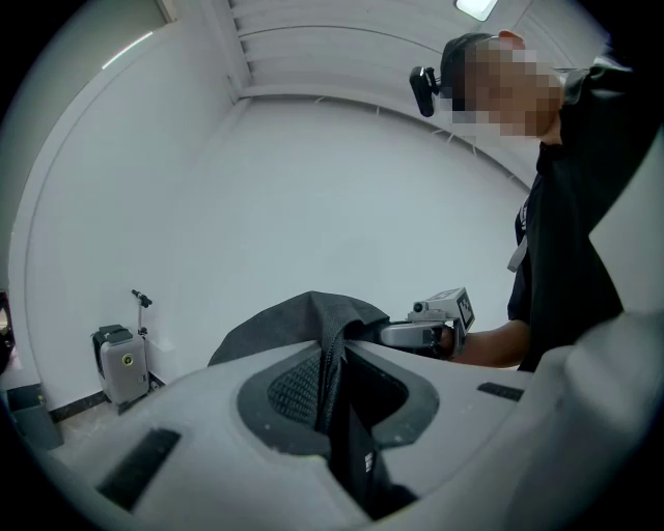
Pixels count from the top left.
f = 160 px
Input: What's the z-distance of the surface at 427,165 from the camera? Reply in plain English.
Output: From where the picture was taken, the surface at 427,165 is about 1.030m away.
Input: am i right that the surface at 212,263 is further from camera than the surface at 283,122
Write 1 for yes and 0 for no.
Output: 0
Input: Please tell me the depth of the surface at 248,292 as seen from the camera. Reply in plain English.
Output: From the viewpoint of this photo, the surface at 248,292 is 0.858m away.
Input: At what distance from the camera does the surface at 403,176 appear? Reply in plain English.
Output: As far as I can tell, the surface at 403,176 is 1.005m from the camera.
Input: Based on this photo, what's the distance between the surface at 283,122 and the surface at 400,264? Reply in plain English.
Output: Straight-line distance, the surface at 283,122 to the surface at 400,264: 1.479m.
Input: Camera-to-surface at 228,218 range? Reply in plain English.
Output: From where the picture was taken, the surface at 228,218 is about 0.900m away.
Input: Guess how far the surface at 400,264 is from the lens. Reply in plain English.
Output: The surface at 400,264 appears at a camera distance of 0.932m.
